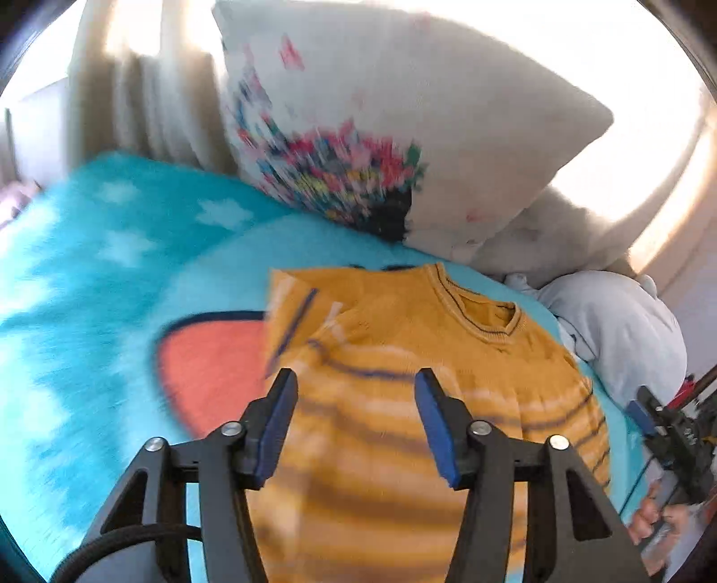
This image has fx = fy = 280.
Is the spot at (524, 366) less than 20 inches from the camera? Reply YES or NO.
YES
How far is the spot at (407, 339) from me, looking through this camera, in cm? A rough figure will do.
Roughly 21 centimetres from the viewpoint.
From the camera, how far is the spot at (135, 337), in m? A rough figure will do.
About 0.15 metres.
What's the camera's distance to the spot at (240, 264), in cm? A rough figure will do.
Maybe 22 centimetres.
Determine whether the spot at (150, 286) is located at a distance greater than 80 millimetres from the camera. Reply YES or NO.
YES
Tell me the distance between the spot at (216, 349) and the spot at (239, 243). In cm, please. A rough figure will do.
About 11 centimetres.
